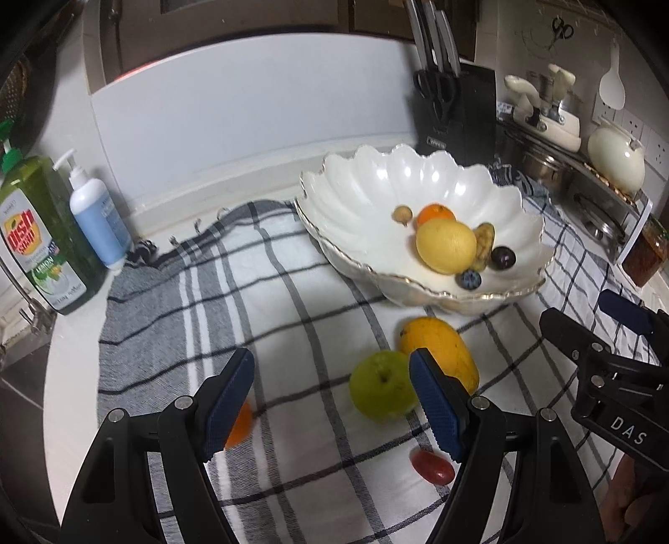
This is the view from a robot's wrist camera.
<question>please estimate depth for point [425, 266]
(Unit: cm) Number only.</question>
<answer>25.5</answer>
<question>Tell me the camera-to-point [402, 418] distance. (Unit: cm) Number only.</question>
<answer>16.6</answer>
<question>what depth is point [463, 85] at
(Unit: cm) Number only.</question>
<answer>25.1</answer>
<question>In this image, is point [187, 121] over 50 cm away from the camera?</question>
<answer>no</answer>
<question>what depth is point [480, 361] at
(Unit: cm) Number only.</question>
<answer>19.1</answer>
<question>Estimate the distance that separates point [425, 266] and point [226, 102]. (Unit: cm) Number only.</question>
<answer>33.2</answer>
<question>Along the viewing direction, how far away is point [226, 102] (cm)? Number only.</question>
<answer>26.5</answer>
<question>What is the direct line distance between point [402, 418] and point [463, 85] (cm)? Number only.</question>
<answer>41.9</answer>
